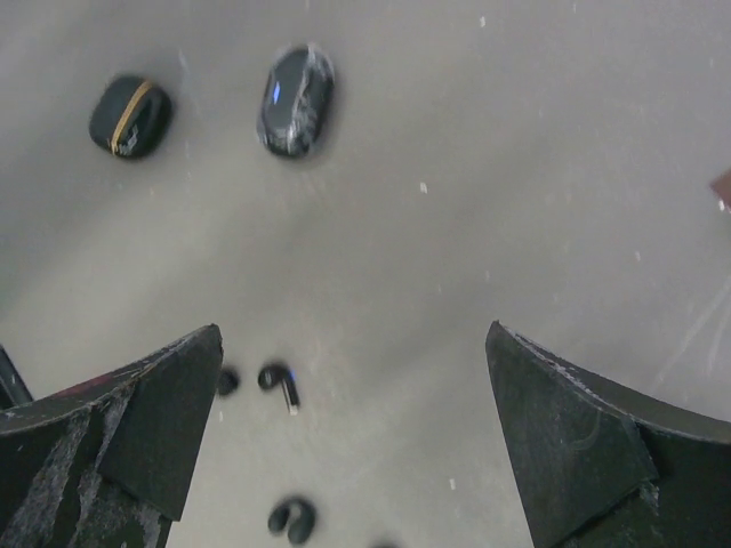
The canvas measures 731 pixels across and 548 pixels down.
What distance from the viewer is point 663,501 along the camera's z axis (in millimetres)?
65

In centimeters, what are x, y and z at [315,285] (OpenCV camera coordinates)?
(-3.0, 0.5, 26.9)

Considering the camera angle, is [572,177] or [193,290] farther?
[193,290]

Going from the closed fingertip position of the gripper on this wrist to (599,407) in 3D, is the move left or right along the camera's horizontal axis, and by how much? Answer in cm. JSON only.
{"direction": "right", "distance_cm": 4.8}

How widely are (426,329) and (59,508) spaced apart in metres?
0.206

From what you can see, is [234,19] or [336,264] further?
[234,19]

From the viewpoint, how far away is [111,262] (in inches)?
11.53

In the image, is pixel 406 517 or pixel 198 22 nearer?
pixel 406 517

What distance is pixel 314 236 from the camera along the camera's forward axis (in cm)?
27.2

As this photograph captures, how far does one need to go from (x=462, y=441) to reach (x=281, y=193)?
0.181 metres

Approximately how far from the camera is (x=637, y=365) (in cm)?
23.7

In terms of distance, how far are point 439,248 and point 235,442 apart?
16.8 centimetres

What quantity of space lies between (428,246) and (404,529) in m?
0.161

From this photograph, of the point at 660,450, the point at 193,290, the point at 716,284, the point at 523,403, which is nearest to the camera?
the point at 660,450

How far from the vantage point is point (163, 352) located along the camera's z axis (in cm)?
11.5

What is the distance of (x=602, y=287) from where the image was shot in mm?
243

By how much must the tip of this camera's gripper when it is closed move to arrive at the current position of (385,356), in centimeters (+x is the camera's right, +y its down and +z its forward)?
(1.5, 2.6, 11.0)

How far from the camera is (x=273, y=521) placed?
25.3cm

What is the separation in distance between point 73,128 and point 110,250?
0.093m

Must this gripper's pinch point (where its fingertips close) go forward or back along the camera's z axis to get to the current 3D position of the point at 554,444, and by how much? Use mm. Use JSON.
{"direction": "back", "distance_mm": 49}

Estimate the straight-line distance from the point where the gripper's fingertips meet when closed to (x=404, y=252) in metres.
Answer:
0.122

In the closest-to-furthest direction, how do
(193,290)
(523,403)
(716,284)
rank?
(523,403)
(716,284)
(193,290)

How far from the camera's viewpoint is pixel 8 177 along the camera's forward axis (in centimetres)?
31.2

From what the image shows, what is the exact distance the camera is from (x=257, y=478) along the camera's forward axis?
0.265 m

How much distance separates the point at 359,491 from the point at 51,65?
1.164 feet

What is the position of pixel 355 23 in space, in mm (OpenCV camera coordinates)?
(-6, -160, 279)

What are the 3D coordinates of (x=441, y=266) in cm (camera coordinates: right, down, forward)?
(4.4, -0.6, 25.8)
